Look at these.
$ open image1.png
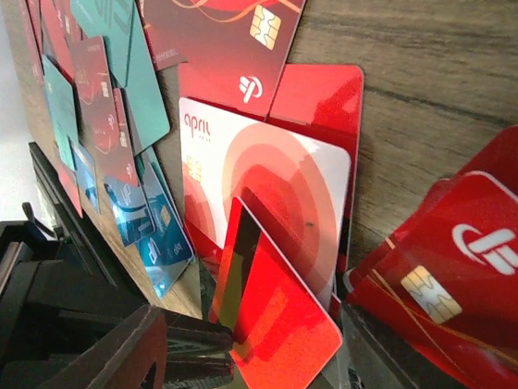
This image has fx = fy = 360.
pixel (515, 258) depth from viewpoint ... 2.5 inches
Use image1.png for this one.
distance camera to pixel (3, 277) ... 5.5 inches
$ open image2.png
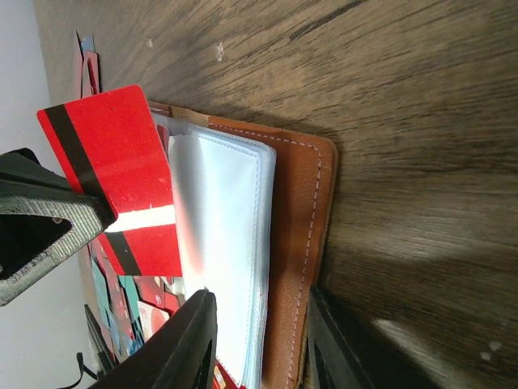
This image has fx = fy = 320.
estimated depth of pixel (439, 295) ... 2.7 inches
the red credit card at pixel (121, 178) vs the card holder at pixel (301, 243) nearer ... the card holder
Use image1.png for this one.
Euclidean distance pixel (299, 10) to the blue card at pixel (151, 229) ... 6.0 inches
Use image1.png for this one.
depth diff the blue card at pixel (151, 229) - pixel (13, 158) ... -15.4 inches
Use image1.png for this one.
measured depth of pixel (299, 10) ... 3.4 inches
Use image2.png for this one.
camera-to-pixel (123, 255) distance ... 6.2 inches
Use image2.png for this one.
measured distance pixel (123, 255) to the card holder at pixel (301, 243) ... 4.0 inches
